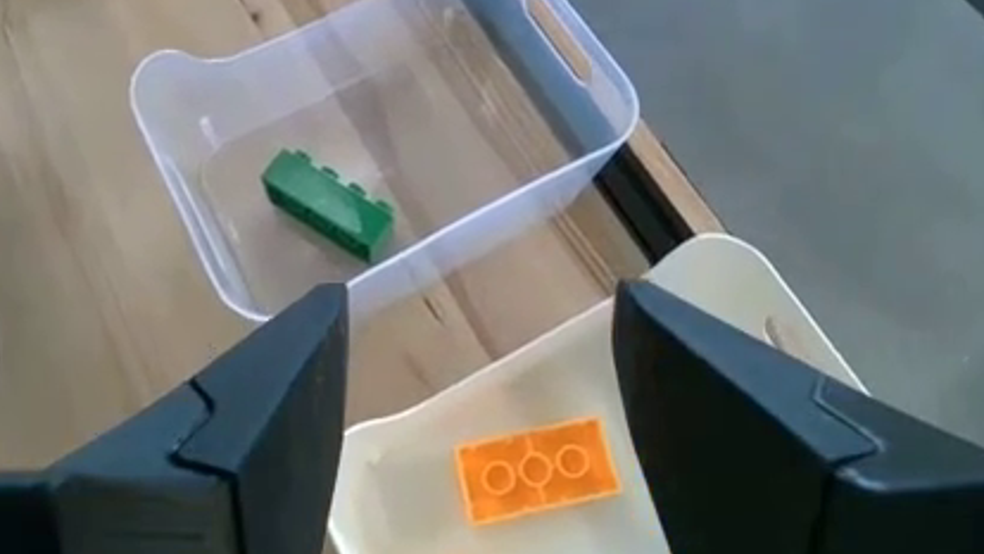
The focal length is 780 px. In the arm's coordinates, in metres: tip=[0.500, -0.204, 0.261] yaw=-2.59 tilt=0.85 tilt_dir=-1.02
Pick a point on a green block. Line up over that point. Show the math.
Green block: at (326, 203)
Going straight down, the gripper lands at: (438, 499)
Offset right in the picture: about -0.052 m
Offset up in the picture: about 0.125 m
Picture right, in the arm's axes = (cos(yaw), sin(yaw)) = (cos(-2.59), sin(-2.59)) = (-0.852, -0.524)
Picture up, in the arm's axes = (-sin(yaw), cos(yaw)) = (0.524, -0.852)
Move = offset right * picture right + offset up * picture up = -0.052 * (-0.852, -0.524) + 0.125 * (0.524, -0.852) = (0.110, -0.079) m
Target = tip + move = (0.500, -0.204) + (0.110, -0.079) = (0.610, -0.283) m
Distance to move = sqrt(0.110^2 + (-0.079)^2) = 0.135 m
Already lined up (within 0.02 m)? 0.135 >= 0.02, so no
